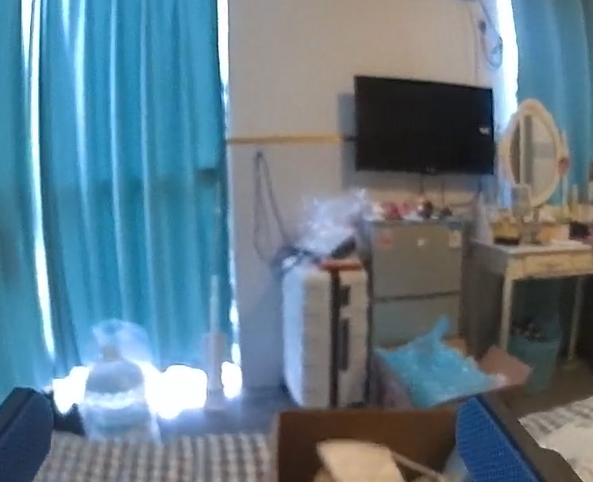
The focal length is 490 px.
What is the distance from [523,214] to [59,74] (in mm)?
2247

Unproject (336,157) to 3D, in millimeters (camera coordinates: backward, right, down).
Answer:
(-2152, 178, -369)

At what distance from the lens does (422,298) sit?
190.1 centimetres

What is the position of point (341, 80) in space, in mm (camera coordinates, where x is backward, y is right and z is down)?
(-2118, 212, -718)

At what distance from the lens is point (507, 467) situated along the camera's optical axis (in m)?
0.086

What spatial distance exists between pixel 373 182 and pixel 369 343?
0.727 meters

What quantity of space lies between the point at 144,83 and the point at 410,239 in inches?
52.26

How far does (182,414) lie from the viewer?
194.3 centimetres

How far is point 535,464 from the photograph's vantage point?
8.0 centimetres

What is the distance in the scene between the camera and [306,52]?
82.16 inches

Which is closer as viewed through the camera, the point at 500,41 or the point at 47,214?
the point at 47,214

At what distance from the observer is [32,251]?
1.966 metres

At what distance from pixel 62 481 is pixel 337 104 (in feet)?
6.391

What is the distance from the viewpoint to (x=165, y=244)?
2.168 meters

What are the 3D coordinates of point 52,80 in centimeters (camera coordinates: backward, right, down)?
(-196.1, -109.9, -74.8)

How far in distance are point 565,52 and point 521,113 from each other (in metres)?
0.524

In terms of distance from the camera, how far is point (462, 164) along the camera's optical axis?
2.190 meters

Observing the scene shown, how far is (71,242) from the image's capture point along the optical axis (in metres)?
2.073

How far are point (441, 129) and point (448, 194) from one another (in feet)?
1.000
